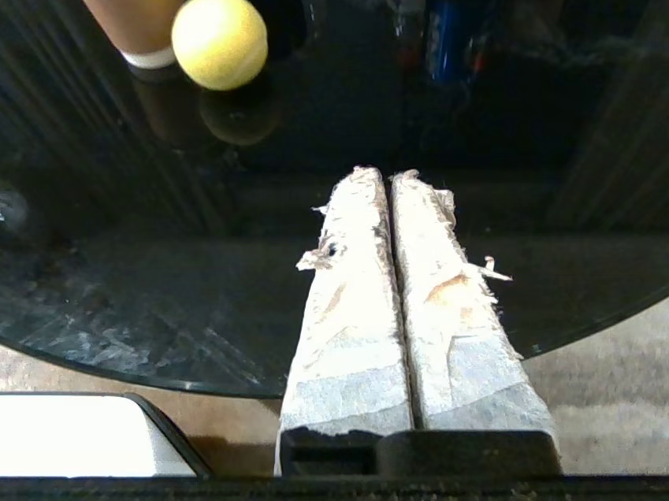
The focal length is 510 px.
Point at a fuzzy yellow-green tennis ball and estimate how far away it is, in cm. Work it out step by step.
Location: (219, 29)
Opposite edges: (172, 40), (266, 40)
Size in pixels = 266 − 172 = 94 px
Physical size ≈ 6.5 cm
Distance from the camera = focal length × physical size / size in pixels = 510 × 6.5 / 94 = 35.3 cm
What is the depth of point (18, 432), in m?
0.450
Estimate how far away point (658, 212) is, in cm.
30.4
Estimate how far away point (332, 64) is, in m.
0.384
